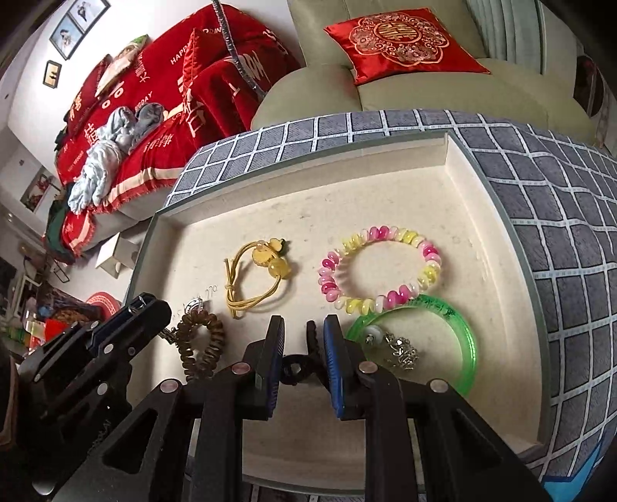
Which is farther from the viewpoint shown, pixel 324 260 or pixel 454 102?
pixel 454 102

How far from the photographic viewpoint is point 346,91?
0.448 m

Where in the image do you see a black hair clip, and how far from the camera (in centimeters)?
(297, 365), 12.2 centimeters

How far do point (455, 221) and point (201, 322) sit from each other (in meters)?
0.191

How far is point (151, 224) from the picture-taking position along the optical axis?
0.694 feet

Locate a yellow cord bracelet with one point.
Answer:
(258, 278)

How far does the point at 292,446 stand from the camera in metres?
0.109

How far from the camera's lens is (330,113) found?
394mm

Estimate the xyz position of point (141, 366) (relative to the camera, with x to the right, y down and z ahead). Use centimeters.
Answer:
(-14.6, 9.3, 16.5)

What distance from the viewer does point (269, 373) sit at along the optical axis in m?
0.078

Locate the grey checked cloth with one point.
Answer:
(559,232)

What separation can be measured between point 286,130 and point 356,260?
0.667ft

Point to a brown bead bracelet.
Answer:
(201, 344)

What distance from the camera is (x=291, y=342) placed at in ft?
0.459

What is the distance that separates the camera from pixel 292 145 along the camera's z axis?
0.243 m

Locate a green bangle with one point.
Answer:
(444,332)

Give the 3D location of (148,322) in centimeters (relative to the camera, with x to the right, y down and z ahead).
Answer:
(-9.0, 3.4, 11.5)

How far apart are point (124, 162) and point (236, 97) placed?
0.780m

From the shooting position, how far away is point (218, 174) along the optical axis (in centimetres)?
26.5

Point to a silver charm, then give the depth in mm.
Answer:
(401, 350), 114 mm

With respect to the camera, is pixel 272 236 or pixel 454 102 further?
pixel 454 102

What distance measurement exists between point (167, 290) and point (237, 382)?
0.169 meters

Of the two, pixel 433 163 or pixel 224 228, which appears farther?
pixel 224 228
